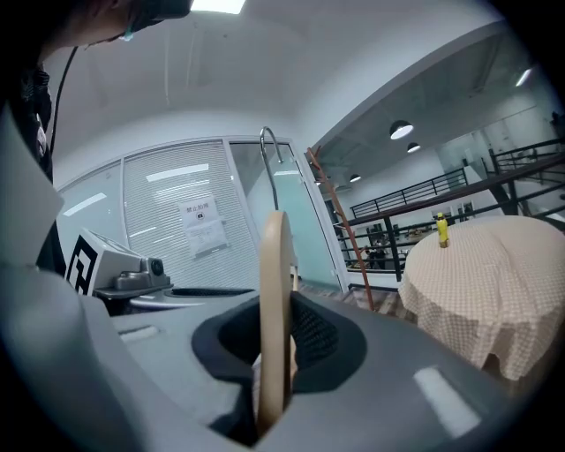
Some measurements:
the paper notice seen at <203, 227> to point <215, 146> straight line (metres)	0.92
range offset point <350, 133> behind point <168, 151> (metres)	2.91
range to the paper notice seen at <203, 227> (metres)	1.08
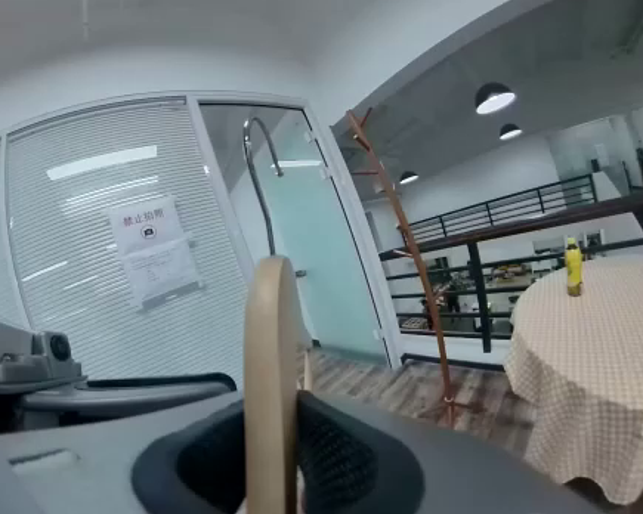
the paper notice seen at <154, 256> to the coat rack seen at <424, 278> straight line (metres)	1.26
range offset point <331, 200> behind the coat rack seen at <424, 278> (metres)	0.89
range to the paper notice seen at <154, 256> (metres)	0.88
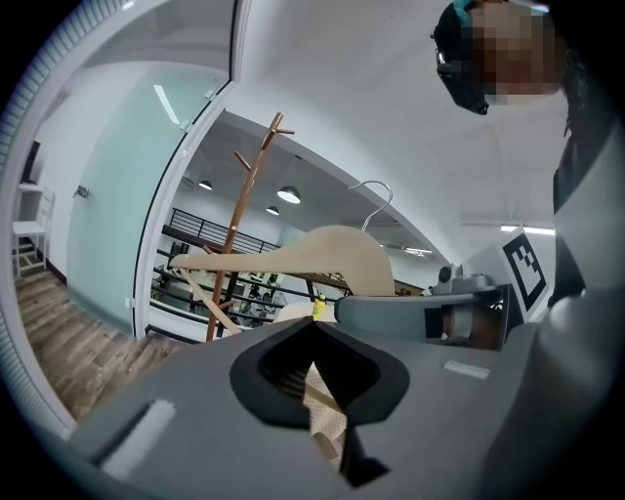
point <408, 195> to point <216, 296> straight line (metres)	2.72
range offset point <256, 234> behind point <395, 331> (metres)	6.42
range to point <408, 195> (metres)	2.08
